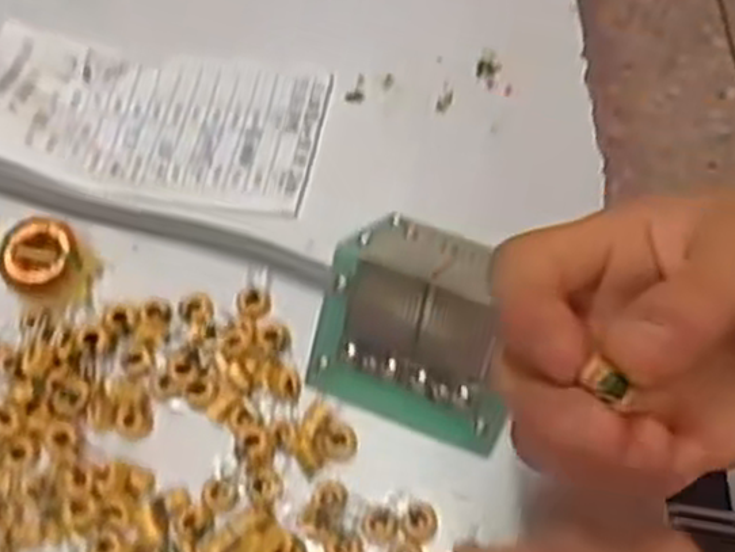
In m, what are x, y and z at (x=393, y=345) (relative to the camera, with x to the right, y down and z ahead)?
(0.009, 0.022, 0.332)

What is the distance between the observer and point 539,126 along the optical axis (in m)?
0.392

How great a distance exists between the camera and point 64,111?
0.410m

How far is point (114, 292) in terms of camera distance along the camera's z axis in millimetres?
384

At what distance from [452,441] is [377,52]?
169 millimetres

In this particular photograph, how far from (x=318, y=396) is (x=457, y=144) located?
0.116 metres

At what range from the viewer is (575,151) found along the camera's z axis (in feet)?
1.271

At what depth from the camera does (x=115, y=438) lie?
348 mm

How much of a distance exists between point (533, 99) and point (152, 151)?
152 millimetres

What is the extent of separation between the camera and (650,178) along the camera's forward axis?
1.180 m

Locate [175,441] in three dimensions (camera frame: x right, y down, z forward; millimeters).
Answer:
(-64, 55, 348)

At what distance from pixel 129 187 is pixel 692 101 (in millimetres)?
1032

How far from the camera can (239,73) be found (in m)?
0.414

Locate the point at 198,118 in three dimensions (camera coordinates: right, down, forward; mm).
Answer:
(-67, -63, 406)

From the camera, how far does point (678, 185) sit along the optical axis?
3.895 feet

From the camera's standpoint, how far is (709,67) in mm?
1301

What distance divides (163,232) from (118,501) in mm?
102

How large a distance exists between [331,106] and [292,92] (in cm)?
1.8
